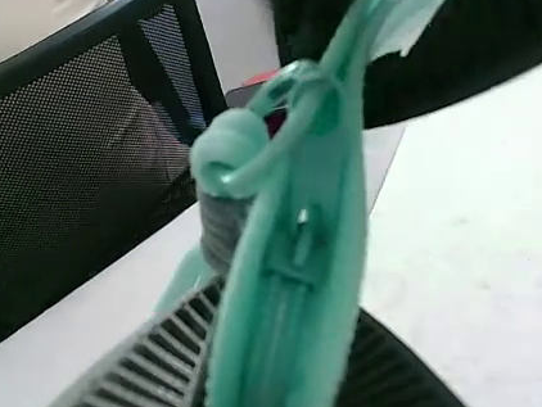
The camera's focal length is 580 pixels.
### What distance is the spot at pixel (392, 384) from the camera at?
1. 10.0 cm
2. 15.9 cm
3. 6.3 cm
1

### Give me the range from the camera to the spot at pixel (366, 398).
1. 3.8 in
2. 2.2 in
1

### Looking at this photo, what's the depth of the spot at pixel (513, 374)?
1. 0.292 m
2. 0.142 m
1

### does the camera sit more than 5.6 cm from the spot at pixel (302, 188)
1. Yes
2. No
1

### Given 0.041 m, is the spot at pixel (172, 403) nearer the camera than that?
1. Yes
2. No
2

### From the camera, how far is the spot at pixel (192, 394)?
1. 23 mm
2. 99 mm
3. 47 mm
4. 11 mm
2

